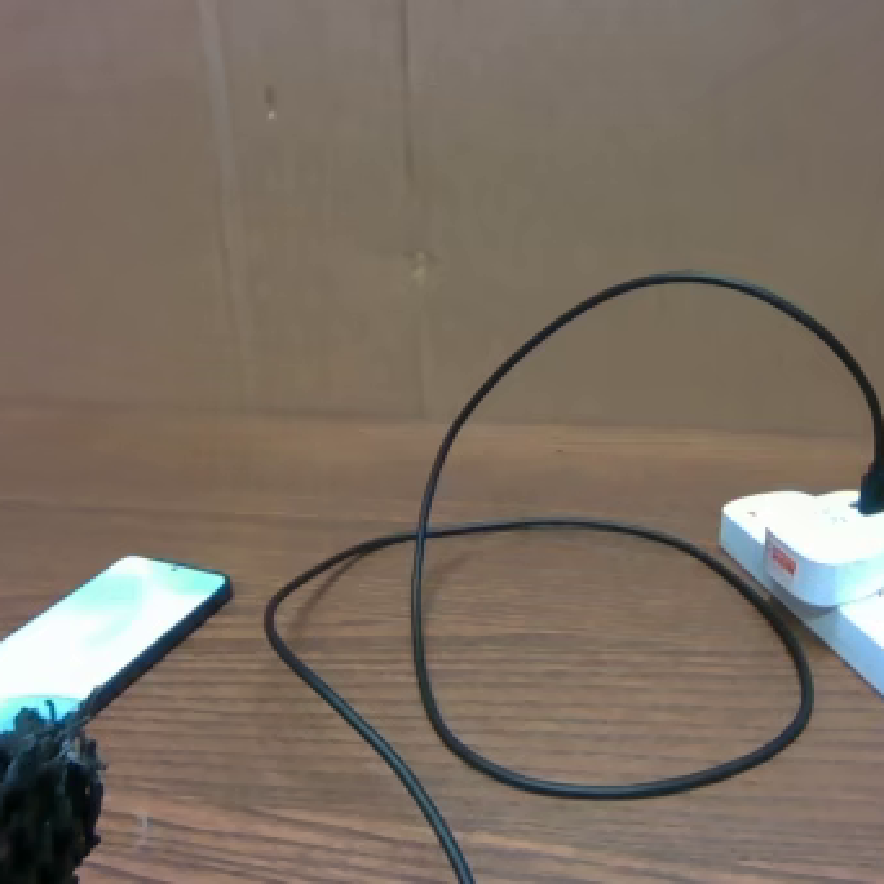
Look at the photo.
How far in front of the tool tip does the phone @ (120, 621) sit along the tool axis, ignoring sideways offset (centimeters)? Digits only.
26.5
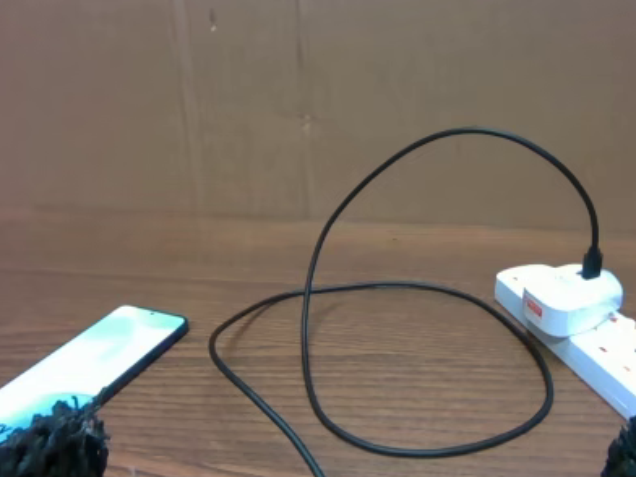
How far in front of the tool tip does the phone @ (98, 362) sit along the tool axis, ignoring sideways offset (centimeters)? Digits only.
24.5
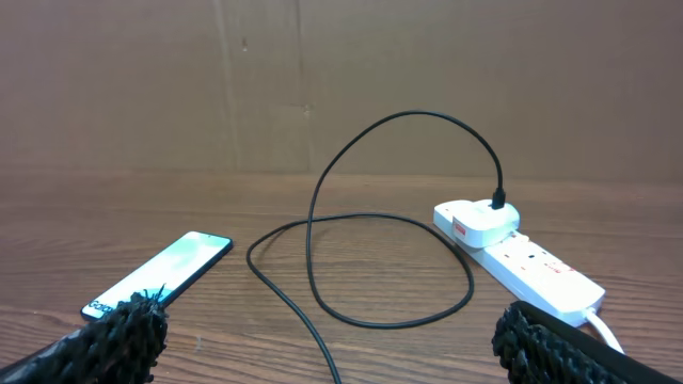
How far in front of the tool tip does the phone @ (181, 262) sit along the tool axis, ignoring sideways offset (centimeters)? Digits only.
26.0
